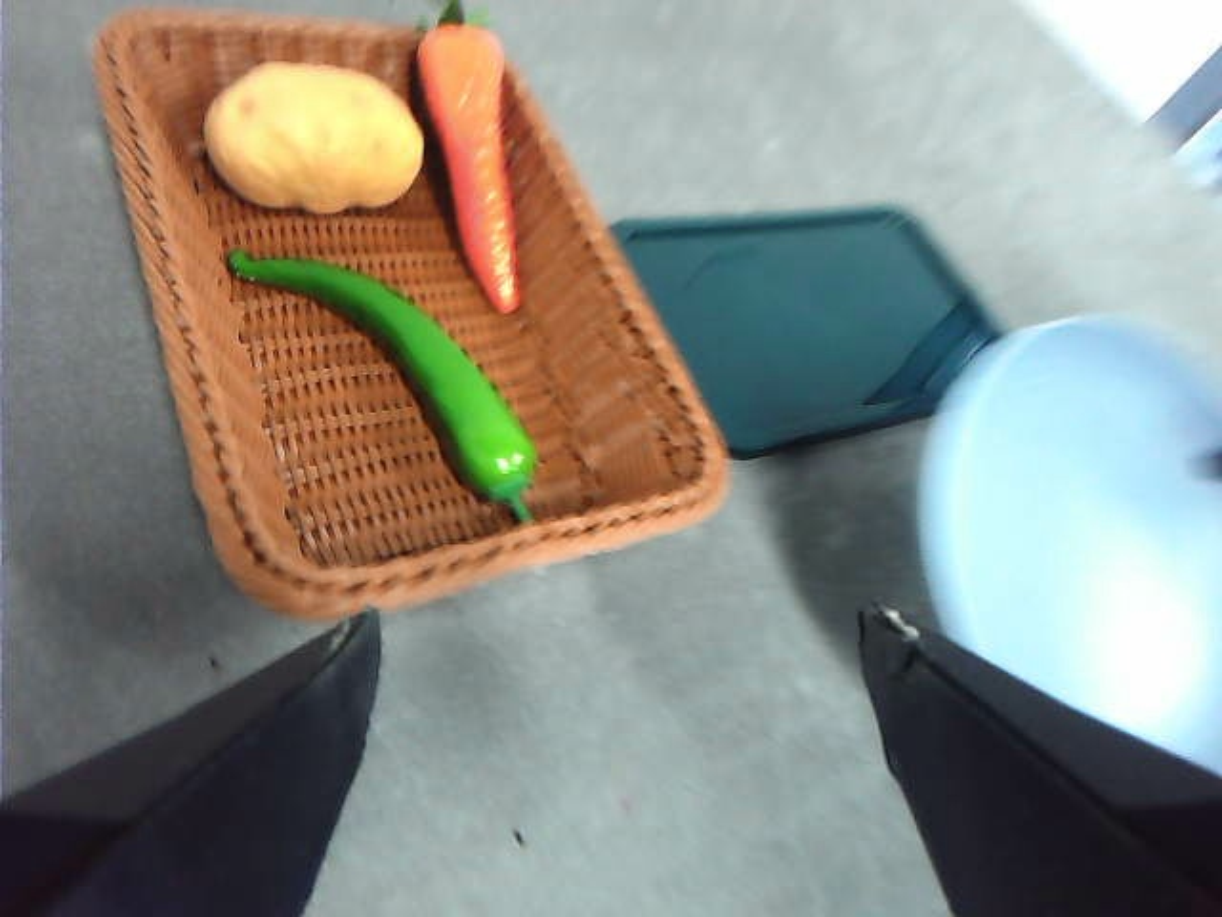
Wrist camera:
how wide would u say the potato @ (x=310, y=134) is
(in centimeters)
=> 6.3 centimeters
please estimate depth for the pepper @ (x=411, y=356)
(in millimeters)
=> 360 millimeters
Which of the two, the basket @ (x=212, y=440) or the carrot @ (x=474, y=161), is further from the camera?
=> The carrot
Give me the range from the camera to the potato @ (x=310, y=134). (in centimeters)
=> 36.8 centimeters
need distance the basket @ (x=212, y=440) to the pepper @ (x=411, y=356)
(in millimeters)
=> 96 millimeters
